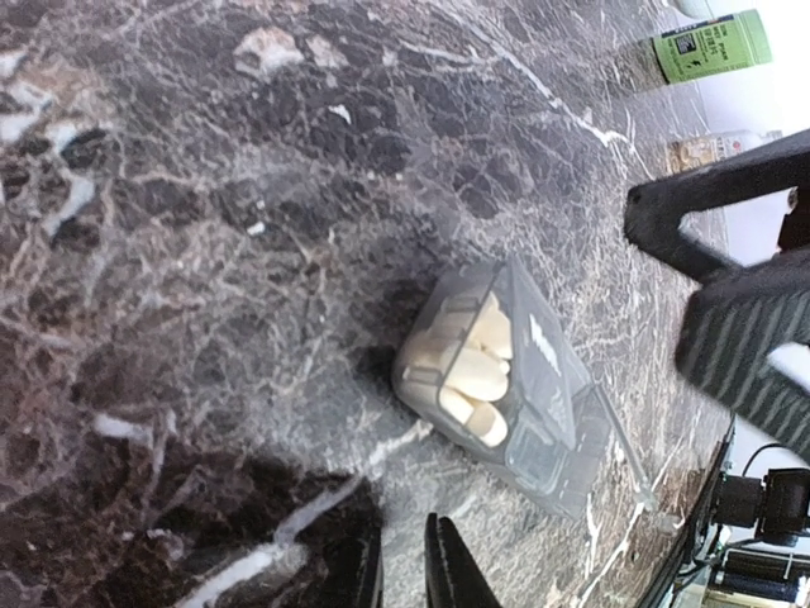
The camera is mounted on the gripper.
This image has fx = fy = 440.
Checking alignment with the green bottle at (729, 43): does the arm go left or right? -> right
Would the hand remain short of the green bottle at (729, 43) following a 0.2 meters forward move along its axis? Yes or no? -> Yes.
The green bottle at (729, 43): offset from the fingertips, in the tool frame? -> Right by 0.274 meters, up by 0.188 meters, forward by 0.244 meters.
